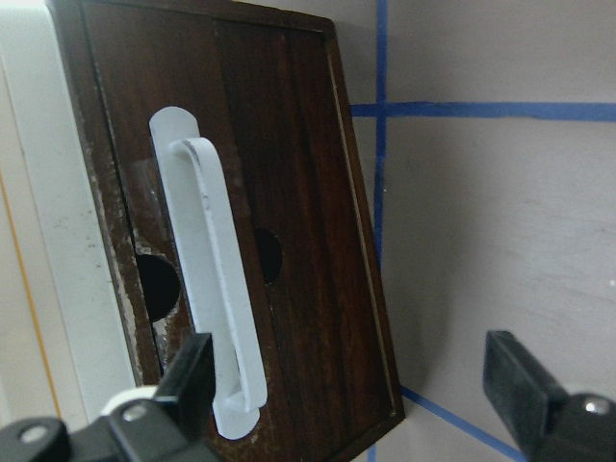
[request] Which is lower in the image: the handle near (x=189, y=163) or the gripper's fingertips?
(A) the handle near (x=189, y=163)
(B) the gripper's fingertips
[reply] B
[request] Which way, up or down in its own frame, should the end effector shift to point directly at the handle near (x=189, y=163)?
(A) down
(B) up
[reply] B
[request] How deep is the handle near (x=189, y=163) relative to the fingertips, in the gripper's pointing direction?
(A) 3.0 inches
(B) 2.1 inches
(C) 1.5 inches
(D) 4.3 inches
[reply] D
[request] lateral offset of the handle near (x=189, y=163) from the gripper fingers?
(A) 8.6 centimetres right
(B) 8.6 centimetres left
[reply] B
